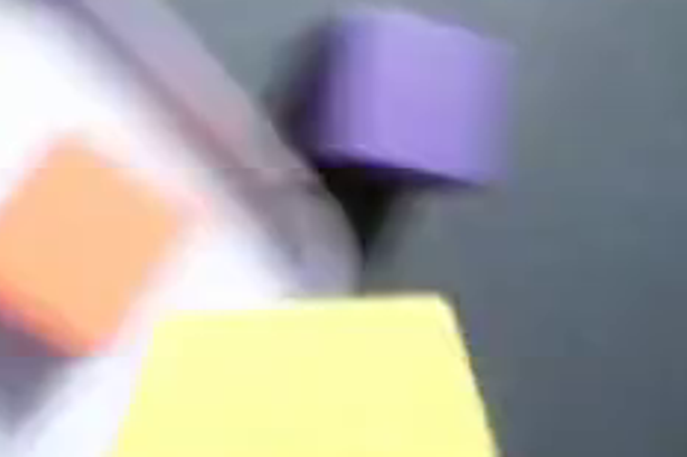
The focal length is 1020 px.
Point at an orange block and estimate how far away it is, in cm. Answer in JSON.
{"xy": [86, 234], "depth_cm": 13.8}
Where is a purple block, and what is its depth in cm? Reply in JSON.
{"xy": [408, 101], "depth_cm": 15.9}
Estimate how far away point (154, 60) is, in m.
0.161
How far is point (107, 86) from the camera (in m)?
0.158
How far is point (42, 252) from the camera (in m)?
0.135
